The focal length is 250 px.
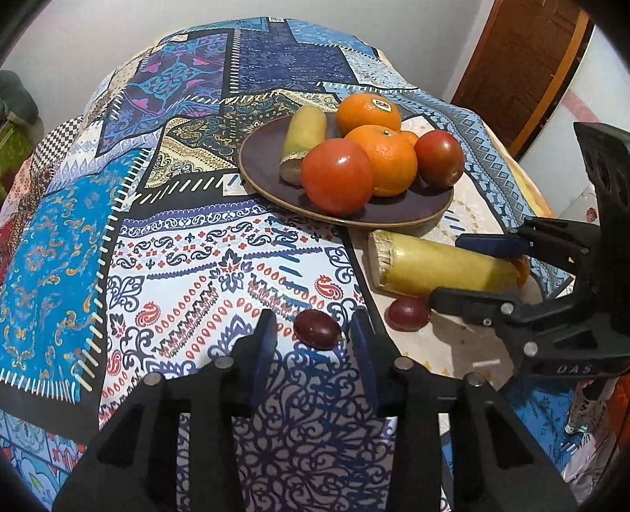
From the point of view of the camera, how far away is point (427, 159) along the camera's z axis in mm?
170

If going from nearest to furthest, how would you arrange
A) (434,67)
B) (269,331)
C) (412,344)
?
(269,331), (412,344), (434,67)

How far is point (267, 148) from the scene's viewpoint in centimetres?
20.1

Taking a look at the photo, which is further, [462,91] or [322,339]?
[462,91]

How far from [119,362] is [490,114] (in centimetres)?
228.0

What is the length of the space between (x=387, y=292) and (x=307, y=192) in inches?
3.05

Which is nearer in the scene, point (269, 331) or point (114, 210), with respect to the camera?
point (269, 331)

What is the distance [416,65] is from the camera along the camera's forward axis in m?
1.339

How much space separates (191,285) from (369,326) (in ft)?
0.330

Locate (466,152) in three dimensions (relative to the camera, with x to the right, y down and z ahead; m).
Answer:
(0.179, -0.122, 0.234)

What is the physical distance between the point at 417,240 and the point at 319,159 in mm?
74

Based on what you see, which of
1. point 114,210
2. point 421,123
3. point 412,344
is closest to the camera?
point 412,344

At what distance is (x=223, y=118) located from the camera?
247 mm

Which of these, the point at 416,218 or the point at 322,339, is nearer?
the point at 322,339

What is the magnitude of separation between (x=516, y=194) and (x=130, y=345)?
379 millimetres

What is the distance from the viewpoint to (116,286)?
119 millimetres

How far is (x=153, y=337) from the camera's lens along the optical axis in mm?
108

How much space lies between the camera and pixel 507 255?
13.8 cm

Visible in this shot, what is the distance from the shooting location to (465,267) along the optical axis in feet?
0.421

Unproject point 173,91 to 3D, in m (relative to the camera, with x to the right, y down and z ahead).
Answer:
(-0.212, -0.244, 0.261)

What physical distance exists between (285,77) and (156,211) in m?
0.290

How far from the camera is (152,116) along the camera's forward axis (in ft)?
0.799

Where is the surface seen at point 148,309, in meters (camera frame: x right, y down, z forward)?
(-0.097, 0.031, 0.117)
